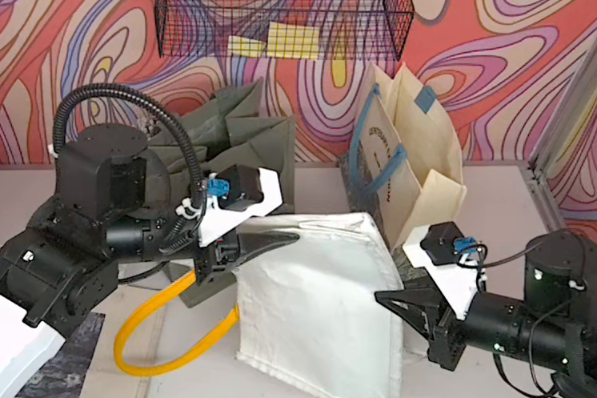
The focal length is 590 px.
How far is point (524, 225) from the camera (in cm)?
120.2
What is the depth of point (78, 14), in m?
1.009
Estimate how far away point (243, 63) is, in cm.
109.9
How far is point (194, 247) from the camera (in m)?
0.530
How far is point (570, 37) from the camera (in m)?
1.045
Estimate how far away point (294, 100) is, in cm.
116.1
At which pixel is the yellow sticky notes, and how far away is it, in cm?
(280, 36), 92.7 cm
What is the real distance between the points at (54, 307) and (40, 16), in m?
0.735
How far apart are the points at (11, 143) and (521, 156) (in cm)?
108.5
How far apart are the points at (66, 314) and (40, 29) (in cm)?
73.4
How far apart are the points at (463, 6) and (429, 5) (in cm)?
5.9
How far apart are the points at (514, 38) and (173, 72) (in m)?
0.617
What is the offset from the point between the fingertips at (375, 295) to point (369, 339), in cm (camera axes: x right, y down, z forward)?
0.0, 5.4, 3.0
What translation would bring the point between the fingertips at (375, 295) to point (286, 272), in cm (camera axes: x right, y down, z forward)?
-9.5, -2.1, 5.6
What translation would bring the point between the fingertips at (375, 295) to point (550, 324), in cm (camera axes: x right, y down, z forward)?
11.4, 0.6, -15.1
